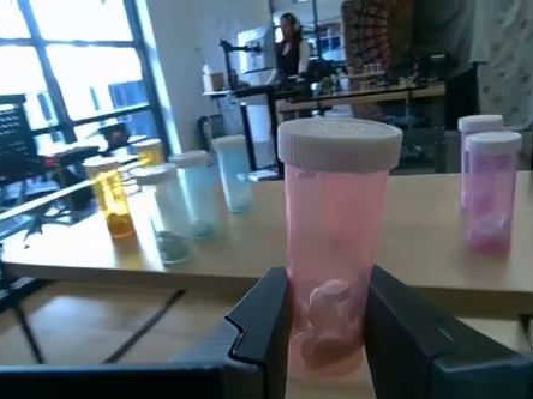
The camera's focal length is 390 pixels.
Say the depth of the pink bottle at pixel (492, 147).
Around 0.200 meters.

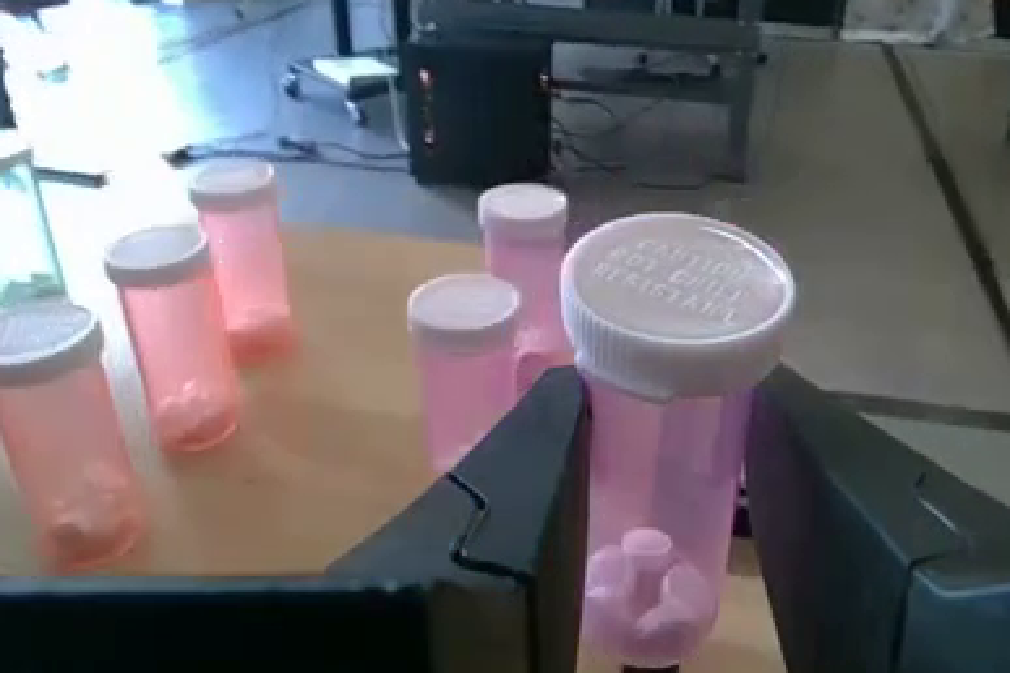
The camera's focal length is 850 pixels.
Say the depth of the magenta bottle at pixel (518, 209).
Around 0.244 meters.

